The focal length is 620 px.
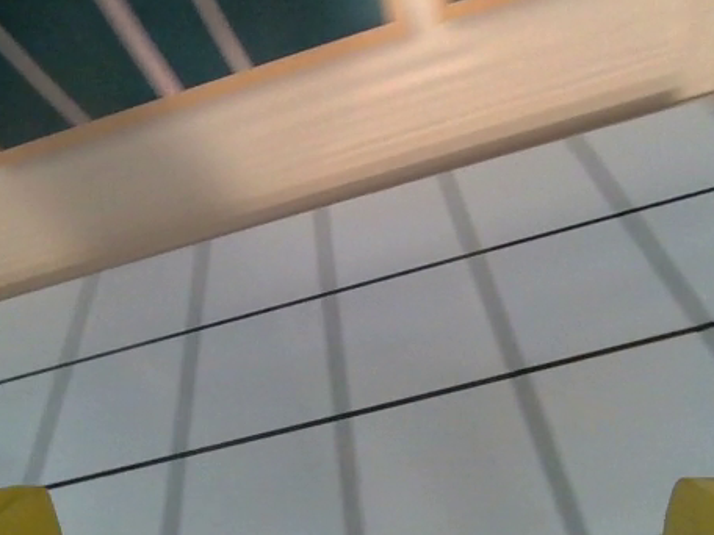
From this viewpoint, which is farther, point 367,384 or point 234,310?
point 234,310

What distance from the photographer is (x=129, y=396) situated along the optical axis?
0.400 m

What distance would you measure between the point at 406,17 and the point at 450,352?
0.772 feet

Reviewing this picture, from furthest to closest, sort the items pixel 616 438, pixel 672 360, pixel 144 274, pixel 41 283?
1. pixel 41 283
2. pixel 144 274
3. pixel 672 360
4. pixel 616 438

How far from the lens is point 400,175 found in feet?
1.666

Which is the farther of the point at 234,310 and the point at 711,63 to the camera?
the point at 711,63

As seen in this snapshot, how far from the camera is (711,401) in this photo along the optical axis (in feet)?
0.970

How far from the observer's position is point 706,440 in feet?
0.930

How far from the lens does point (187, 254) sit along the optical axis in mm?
496

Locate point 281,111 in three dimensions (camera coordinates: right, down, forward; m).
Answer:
(-0.057, -0.116, 0.466)

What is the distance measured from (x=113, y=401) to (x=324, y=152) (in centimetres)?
24.2

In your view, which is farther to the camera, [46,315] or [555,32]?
[46,315]

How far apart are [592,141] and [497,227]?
11.0cm

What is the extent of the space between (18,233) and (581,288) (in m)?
0.440

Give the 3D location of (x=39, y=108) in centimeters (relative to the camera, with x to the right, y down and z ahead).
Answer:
(-22.9, -11.5, 44.4)

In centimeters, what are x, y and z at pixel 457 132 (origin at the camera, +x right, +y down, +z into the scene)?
(8.0, -10.7, 49.4)

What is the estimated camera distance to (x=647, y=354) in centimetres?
32.4

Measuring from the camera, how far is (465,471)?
0.303 metres

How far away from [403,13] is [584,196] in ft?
0.580

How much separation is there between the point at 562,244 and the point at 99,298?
35.0cm

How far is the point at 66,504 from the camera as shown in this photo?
13.84 inches

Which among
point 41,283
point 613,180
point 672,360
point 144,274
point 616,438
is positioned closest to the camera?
point 616,438

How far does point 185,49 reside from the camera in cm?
43.0
